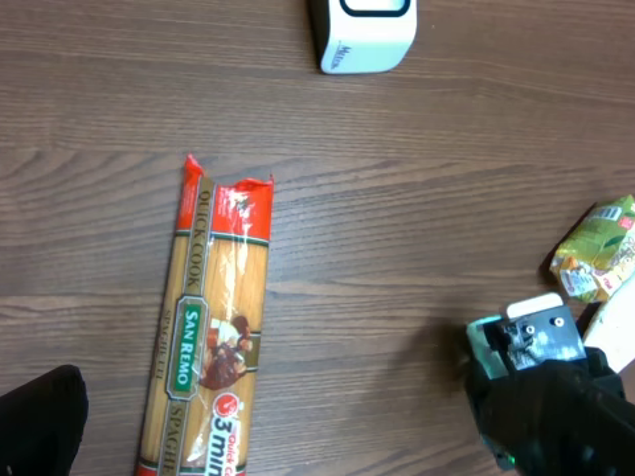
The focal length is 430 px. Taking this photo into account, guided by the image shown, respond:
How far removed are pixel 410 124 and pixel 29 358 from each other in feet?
1.359

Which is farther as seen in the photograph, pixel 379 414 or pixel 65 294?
pixel 379 414

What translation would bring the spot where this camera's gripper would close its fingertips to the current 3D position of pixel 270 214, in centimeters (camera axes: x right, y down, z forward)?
(-3.8, -5.5, 29.0)

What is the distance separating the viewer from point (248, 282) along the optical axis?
35.8 centimetres

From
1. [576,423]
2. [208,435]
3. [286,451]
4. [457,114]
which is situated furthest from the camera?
[457,114]

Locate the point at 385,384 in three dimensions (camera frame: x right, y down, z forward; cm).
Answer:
(6.5, 13.9, 41.0)

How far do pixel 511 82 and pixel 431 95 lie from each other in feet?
0.368

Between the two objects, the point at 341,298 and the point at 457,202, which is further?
the point at 457,202

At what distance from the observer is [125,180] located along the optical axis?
37.2 cm

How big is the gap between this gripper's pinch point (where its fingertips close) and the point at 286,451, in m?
0.320

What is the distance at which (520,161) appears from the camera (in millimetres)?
497

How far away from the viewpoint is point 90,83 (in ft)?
1.235

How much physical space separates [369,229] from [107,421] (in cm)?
28.6

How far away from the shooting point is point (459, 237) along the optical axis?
18.04 inches

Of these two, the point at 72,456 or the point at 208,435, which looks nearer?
the point at 72,456

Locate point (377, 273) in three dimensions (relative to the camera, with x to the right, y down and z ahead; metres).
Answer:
(0.059, 0.035, 0.425)

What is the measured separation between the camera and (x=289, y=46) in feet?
1.434

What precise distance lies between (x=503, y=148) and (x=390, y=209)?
0.163 m

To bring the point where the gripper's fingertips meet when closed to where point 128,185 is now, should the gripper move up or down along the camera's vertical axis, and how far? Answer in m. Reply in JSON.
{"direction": "up", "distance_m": 0.080}

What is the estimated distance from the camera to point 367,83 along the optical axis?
456 millimetres

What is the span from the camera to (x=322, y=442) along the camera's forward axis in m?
0.385

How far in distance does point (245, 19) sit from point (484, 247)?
34.3 centimetres

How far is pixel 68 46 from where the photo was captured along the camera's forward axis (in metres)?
0.376

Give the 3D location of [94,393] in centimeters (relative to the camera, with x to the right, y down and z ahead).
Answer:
(-18.0, 12.6, 33.9)

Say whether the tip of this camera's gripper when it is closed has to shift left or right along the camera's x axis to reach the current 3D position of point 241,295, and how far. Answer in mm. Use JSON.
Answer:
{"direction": "left", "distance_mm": 59}

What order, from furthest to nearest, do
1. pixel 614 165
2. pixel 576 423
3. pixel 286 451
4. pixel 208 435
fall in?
pixel 614 165
pixel 286 451
pixel 208 435
pixel 576 423

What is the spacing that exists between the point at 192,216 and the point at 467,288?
0.286 m
